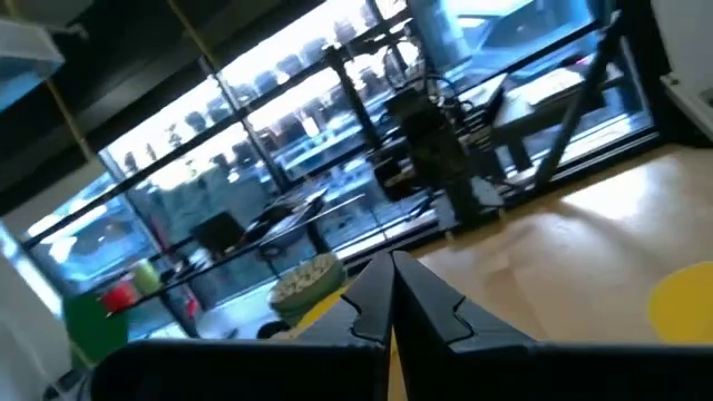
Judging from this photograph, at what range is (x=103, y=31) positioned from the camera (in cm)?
315.8

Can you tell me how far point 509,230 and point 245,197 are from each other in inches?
128.52

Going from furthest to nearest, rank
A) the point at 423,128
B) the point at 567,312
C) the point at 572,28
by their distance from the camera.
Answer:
the point at 572,28 > the point at 423,128 > the point at 567,312

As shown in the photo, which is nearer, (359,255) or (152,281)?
(359,255)

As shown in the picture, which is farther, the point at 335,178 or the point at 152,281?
the point at 335,178

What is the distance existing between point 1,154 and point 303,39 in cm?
327.0

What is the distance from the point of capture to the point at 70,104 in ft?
10.986

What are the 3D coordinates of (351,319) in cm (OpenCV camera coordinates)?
(-0.1, 2.0, 6.3)

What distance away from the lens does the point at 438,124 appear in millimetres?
541

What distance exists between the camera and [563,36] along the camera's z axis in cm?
292.4

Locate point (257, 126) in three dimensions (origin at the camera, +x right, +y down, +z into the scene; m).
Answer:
(-0.955, -0.728, 3.374)

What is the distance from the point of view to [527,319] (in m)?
0.419

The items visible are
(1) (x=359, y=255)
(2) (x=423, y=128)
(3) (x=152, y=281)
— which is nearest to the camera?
(2) (x=423, y=128)

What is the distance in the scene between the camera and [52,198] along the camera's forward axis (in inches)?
144.78

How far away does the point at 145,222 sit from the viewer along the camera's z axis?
371.3 cm

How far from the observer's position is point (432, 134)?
21.02 inches

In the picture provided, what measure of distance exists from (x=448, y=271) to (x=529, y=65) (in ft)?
9.746

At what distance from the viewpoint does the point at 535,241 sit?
558 millimetres

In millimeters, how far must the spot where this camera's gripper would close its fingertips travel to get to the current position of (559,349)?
76

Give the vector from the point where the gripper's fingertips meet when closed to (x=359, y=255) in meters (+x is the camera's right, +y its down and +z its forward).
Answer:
(-0.011, 0.096, 0.697)

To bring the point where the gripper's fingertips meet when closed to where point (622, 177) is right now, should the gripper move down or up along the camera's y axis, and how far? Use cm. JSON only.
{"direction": "up", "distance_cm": 6.3}

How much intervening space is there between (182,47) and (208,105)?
52.4 cm

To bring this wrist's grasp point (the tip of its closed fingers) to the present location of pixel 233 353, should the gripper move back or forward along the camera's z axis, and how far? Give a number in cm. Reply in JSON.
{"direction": "back", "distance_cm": 7.6}

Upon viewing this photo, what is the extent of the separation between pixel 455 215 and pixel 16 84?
4.150m

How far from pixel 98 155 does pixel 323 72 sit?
2400 millimetres

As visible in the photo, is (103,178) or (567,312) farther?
(103,178)

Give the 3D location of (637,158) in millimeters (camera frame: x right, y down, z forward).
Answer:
(492, -80, 631)
